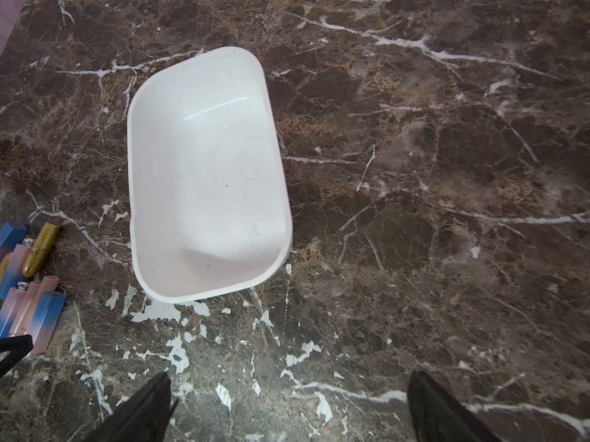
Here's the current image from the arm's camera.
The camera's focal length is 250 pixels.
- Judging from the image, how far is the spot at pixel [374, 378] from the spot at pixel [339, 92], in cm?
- Estimated: 30.1 cm.
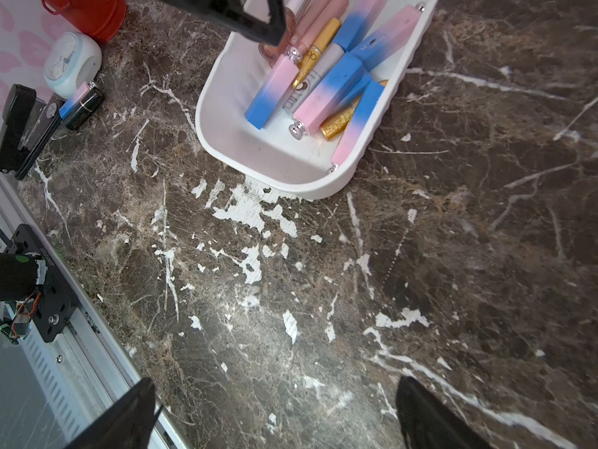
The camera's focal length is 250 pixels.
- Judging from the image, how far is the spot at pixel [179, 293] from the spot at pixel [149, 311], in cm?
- Estimated: 4.8 cm.
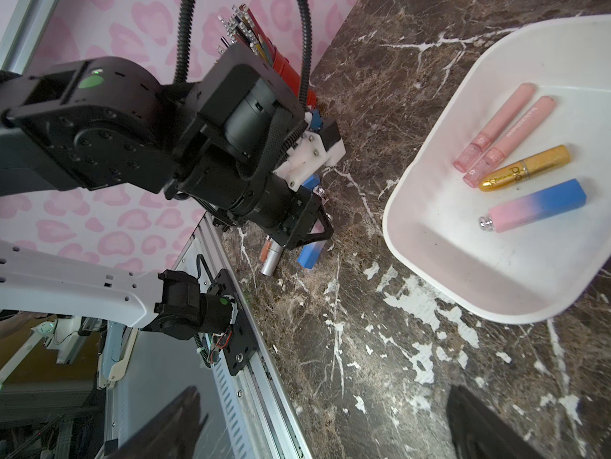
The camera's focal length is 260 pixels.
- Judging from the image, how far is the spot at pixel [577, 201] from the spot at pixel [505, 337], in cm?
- Estimated: 12.6 cm.
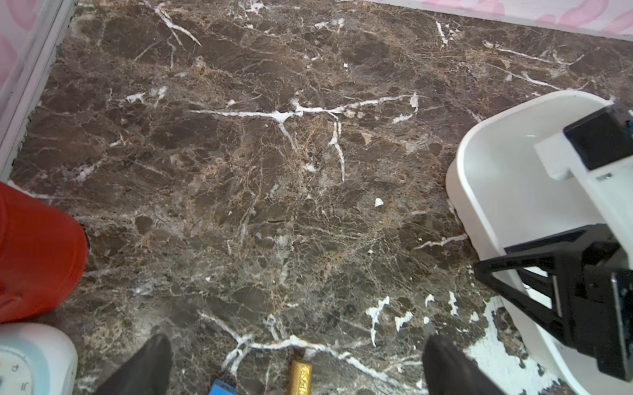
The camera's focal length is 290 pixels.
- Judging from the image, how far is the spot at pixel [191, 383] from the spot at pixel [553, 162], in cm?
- Estimated: 32.3 cm.
